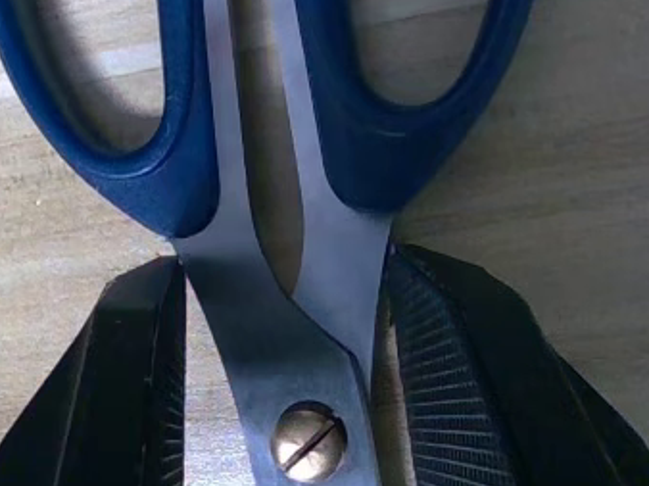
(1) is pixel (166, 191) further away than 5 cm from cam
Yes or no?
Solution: Yes.
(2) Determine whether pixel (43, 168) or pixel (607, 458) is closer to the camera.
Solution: Pixel (607, 458).
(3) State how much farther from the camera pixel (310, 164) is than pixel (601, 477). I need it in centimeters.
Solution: Approximately 3.8 cm.
